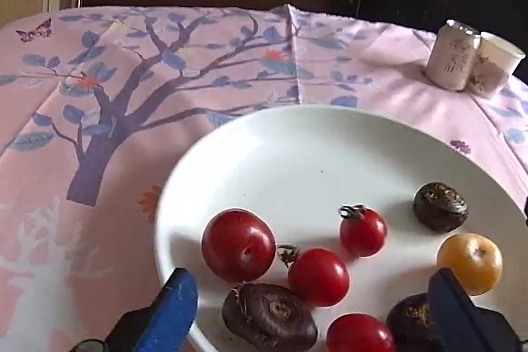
Q: Not the length, the width: how wide is the red tomato at [236, 243]?
A: 38 millimetres
Q: The white plate vs the red tomato at [236, 243], which is nearer the lens?
A: the red tomato
